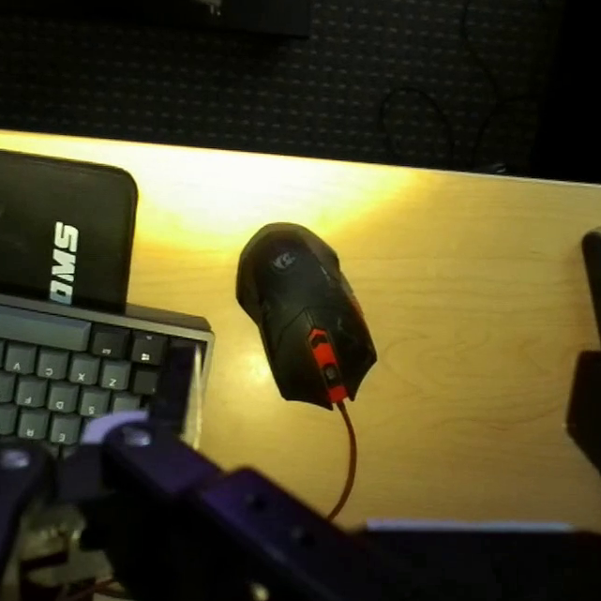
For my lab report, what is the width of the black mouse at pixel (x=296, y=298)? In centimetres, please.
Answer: 6.2
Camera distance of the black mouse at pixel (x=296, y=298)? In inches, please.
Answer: 16.2
